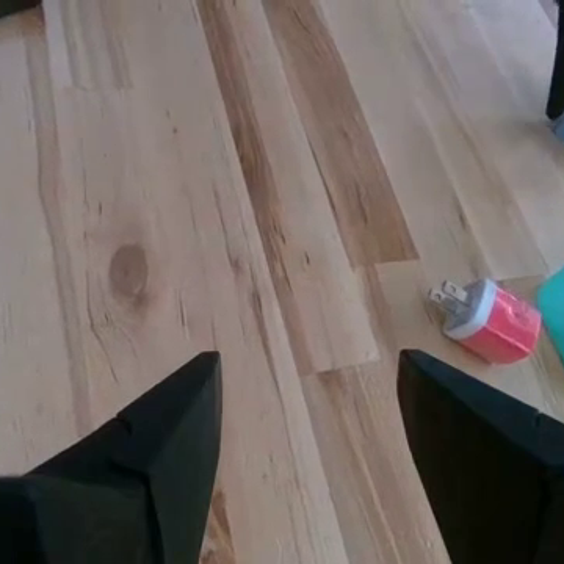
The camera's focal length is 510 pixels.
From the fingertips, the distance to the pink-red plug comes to 15.9cm.
